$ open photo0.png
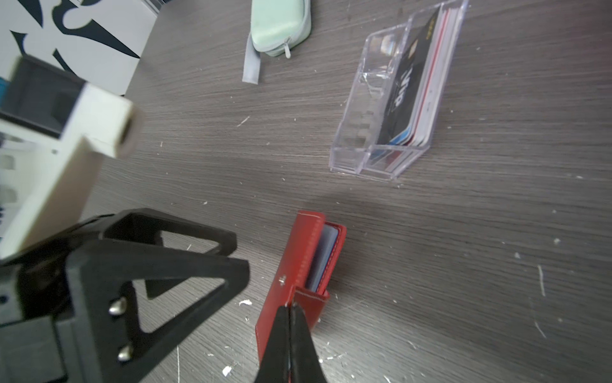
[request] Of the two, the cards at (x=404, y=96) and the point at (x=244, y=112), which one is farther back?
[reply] The point at (x=244, y=112)
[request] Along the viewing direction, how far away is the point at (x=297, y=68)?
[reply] 276 millimeters
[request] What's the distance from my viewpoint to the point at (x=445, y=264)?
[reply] 153 millimeters
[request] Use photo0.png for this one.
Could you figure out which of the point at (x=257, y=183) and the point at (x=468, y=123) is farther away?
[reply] The point at (x=257, y=183)
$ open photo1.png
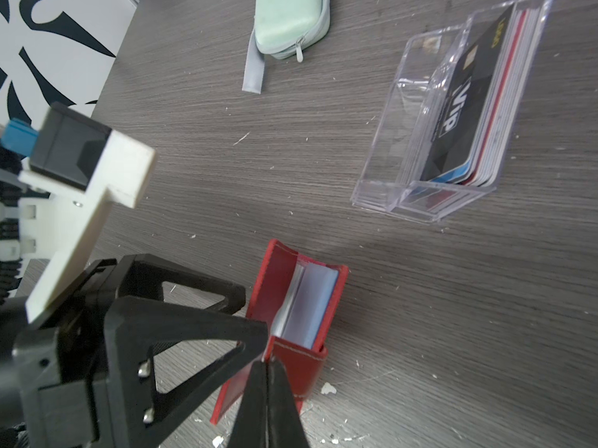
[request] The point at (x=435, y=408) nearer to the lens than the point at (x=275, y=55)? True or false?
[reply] True
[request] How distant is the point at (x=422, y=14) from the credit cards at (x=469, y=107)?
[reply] 148 millimeters
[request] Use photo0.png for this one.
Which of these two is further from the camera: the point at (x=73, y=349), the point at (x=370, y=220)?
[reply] The point at (x=370, y=220)
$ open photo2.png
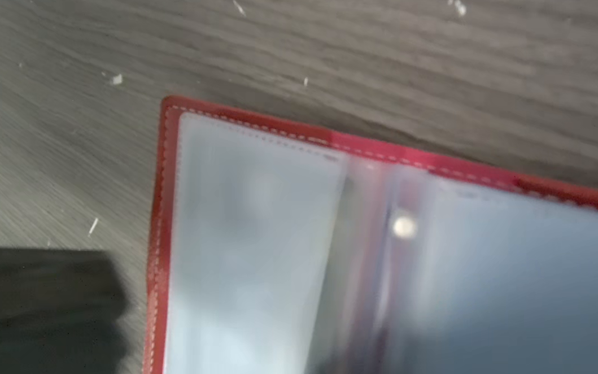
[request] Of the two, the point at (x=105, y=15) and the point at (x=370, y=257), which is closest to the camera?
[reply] The point at (x=370, y=257)
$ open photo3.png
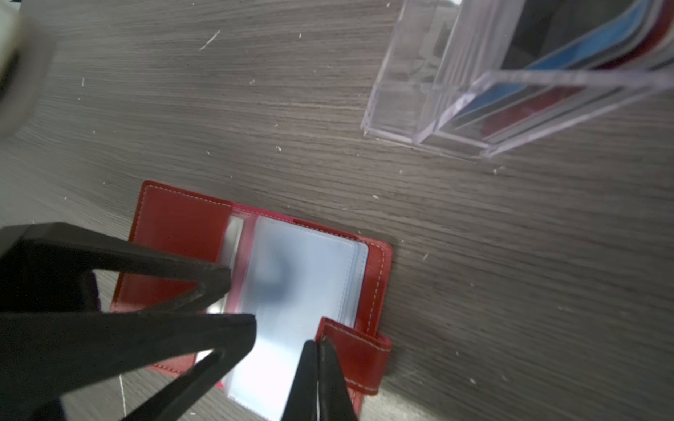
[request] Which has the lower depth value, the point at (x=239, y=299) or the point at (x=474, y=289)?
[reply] The point at (x=474, y=289)
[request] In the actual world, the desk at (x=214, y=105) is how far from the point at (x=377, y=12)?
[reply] 122 millimeters
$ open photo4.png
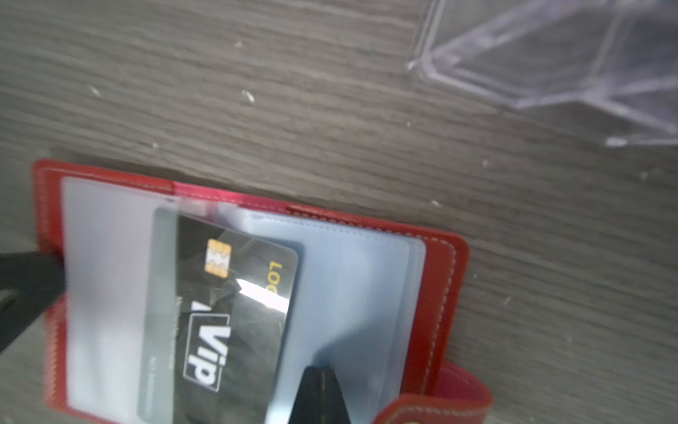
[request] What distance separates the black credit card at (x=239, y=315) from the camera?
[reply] 90 millimeters
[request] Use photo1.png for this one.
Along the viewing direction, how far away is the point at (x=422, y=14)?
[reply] 241 millimeters
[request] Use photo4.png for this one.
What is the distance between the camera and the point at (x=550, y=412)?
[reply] 90 millimeters
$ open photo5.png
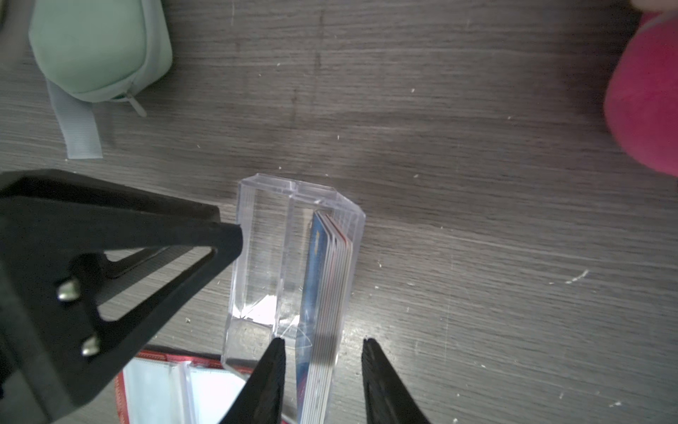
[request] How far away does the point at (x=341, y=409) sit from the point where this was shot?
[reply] 174 millimeters
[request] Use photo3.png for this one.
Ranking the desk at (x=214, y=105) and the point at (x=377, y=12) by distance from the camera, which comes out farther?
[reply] The desk at (x=214, y=105)
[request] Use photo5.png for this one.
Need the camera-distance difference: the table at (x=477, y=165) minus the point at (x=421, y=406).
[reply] -24 millimeters
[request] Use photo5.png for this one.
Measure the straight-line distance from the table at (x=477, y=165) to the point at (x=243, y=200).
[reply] 147 millimeters
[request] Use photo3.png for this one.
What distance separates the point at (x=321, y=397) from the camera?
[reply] 68 millimeters
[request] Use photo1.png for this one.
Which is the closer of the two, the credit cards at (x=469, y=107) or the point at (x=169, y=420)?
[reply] The point at (x=169, y=420)
